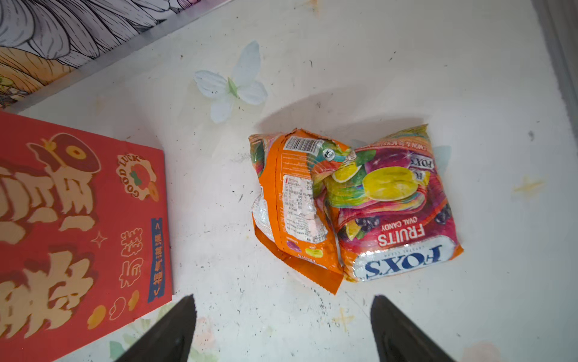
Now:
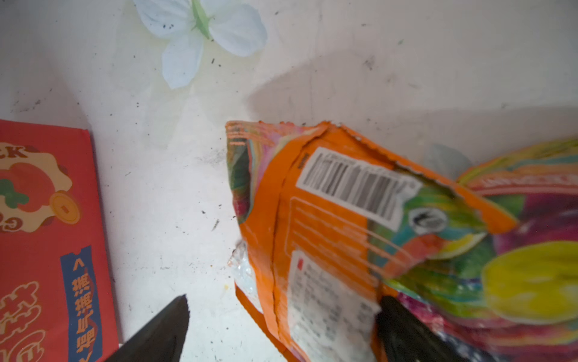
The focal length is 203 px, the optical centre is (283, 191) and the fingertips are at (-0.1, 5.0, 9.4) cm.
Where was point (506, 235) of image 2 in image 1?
[369, 165]
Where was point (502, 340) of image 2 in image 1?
[374, 209]
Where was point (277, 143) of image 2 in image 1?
[275, 137]
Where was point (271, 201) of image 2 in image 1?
[273, 159]
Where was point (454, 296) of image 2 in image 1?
[353, 195]
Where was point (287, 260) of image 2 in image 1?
[281, 183]
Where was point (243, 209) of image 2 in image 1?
[261, 168]
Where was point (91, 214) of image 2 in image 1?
[162, 200]
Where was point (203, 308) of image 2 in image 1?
[232, 255]
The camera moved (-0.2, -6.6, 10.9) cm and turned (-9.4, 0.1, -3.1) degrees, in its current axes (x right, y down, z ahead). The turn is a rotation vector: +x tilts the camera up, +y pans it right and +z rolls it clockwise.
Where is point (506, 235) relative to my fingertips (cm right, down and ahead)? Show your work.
Same point in image 1: (369, 165)
Lens distortion: small
Without the rotation = (369, 165) rotated by (9.4, -0.1, 3.1) degrees = (374, 135)
Disparity in x = 374 - 506 = -132 px
Pixels from centre = 374 - 283 = 91 px
Depth = (focal length * move right - pixels from centre * move ahead) / disparity = (203 * (-0.2) - 91 * 10.9) / (-132) = (-40.6 - 991.9) / (-132) = -1032.5 / (-132) = 7.8 cm
Right of the camera ~ 8.6 cm
Down from the camera ~ 1.5 cm
From the fingertips = (right, down, depth) - fingertips = (8.6, 1.5, 7.8) - (-0.1, 5.0, 9.4) = (8.7, -3.5, -1.6) cm
Between the fingers? no
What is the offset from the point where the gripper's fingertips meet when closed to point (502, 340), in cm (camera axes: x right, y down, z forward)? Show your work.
Same point in image 1: (374, 209)
Lens distortion: small
Without the rotation = (374, 209) rotated by (9.4, -0.1, 3.1) degrees = (373, 181)
Disparity in y = 181 - 340 = -159 px
Pixels from centre = 181 - 191 = -10 px
Depth = (focal length * move down - pixels from centre * move ahead) / disparity = (203 * (-6.6) - (-10) * 10.9) / (-159) = (-1339.8 - (-109)) / (-159) = -1230.8 / (-159) = 7.7 cm
Right of the camera ~ 8.4 cm
Down from the camera ~ 5.3 cm
From the fingertips = (right, down, depth) - fingertips = (8.4, 5.3, 7.7) - (-0.1, 5.0, 9.4) = (8.5, 0.3, -1.7) cm
Between the fingers? no
